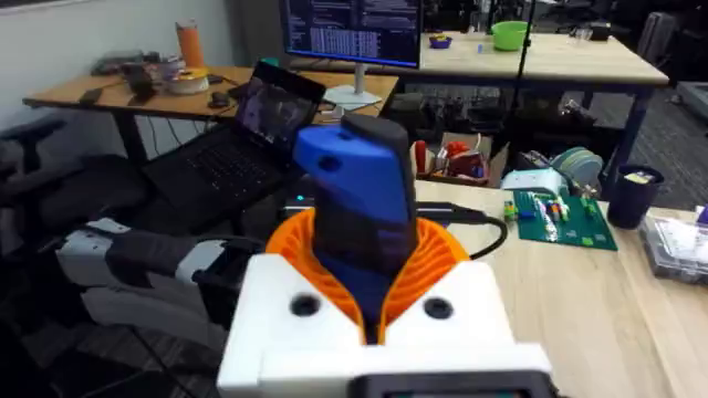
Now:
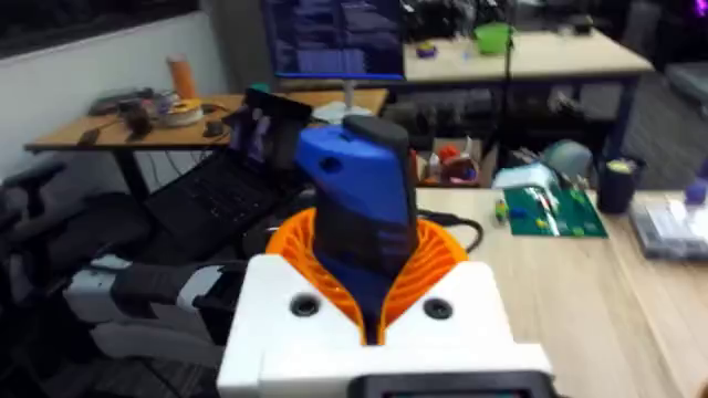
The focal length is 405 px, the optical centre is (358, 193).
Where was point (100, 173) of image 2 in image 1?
[98, 133]
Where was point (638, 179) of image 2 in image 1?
[654, 195]
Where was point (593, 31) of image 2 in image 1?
[610, 37]
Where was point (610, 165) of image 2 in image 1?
[627, 178]
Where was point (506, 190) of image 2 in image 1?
[515, 192]
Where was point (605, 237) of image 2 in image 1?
[615, 250]
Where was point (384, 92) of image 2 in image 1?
[395, 80]
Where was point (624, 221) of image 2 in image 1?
[635, 236]
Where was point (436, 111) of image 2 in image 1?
[444, 104]
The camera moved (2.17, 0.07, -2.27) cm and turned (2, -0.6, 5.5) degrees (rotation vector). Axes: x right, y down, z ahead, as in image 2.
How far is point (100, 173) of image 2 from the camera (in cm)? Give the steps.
In image 1: (98, 133)
Lens distortion: small
Corrected for the turn = (98, 133) rotated by (-2, 0.6, -5.5) degrees = (101, 172)
Parallax in x = 101 - 100 = 1 px, too small to triangulate
Depth ≈ 241.7 cm
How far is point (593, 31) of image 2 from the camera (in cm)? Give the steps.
In image 1: (610, 37)
Lens distortion: small
Corrected for the turn = (610, 37) rotated by (-2, 0.6, -5.5) degrees = (597, 29)
Parallax in x = 597 - 593 = 4 px, too small to triangulate
Depth ≈ 270.4 cm
